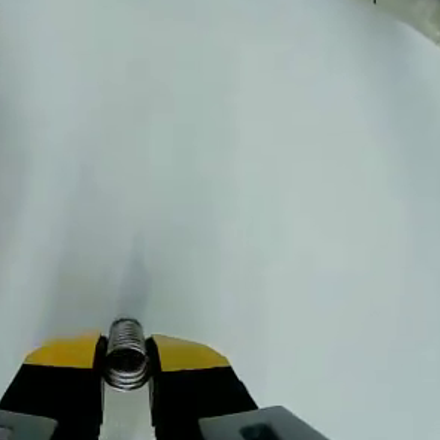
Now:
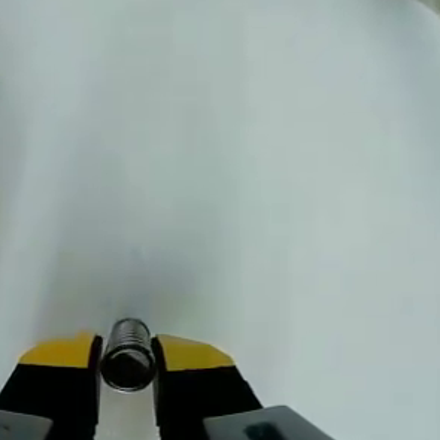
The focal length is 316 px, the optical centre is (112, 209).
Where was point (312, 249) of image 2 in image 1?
[294, 258]
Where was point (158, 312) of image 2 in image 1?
[154, 312]
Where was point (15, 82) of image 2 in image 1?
[23, 103]
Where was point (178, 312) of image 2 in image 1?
[173, 312]
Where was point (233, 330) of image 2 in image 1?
[220, 330]
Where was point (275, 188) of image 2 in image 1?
[259, 203]
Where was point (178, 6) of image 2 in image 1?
[174, 33]
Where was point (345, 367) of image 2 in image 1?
[327, 367]
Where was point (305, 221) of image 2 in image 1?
[287, 232]
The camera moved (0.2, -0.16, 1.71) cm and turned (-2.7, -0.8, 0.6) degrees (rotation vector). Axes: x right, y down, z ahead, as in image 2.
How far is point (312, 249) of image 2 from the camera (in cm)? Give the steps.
Same point in image 1: (294, 258)
Lens distortion: too large to triangulate
Depth ≈ 13.6 cm
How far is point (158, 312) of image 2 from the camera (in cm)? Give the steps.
Same point in image 1: (154, 312)
Lens distortion: too large to triangulate
Depth ≈ 13.2 cm
